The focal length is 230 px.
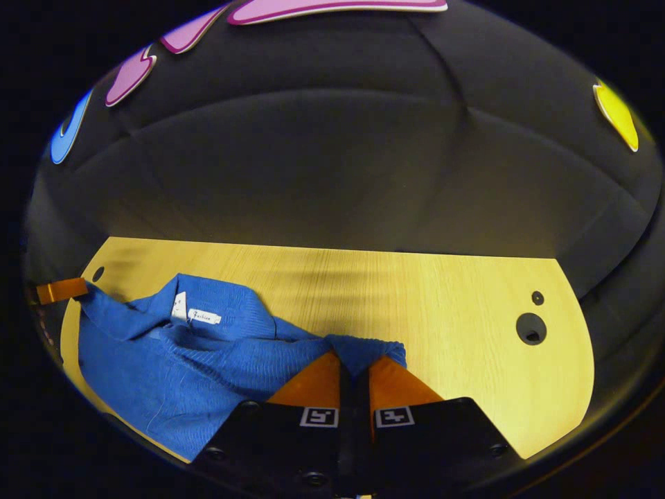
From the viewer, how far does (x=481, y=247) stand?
26.4 centimetres

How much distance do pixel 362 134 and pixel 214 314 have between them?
0.899 feet

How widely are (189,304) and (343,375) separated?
0.822ft

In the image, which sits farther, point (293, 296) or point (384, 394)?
point (293, 296)

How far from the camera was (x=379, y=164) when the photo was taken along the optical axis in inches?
7.17

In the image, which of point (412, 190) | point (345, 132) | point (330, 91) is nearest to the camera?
point (330, 91)

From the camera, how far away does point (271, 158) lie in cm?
18.8

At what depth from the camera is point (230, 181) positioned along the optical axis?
21.8 cm

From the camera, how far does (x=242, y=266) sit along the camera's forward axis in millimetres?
307

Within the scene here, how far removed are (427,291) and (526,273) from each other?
7.43 inches

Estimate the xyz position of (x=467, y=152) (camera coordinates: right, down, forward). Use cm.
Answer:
(11.5, -9.7, 14.8)

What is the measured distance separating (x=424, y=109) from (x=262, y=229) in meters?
0.252

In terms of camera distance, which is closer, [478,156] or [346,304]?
[478,156]

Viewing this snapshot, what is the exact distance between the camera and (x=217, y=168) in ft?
0.658

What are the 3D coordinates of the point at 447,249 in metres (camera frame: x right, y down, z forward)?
(0.162, -0.001, 0.281)

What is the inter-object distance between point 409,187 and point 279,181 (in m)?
0.130

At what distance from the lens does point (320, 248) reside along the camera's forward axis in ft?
1.051

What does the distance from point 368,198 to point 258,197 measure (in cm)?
12.4

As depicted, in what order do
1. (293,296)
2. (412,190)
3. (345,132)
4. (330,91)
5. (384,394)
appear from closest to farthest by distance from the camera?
(384,394) < (330,91) < (345,132) < (412,190) < (293,296)

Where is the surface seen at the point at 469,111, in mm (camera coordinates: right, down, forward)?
(103, -122, 114)

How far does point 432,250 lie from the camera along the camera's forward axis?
0.950 feet

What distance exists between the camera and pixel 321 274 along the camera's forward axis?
285mm
